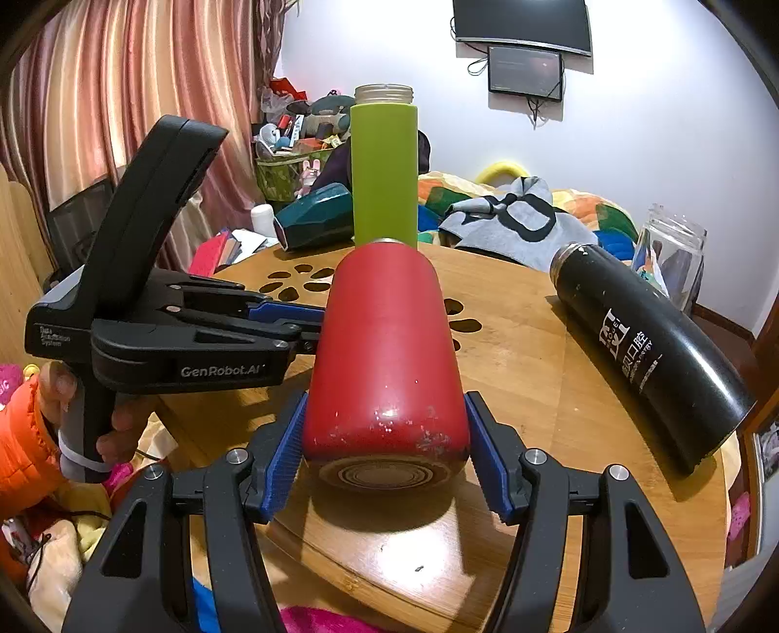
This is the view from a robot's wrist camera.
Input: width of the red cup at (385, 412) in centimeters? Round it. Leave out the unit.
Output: 5
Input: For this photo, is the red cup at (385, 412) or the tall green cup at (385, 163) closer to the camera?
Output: red cup
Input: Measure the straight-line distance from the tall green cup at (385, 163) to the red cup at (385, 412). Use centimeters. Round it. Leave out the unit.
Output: 22
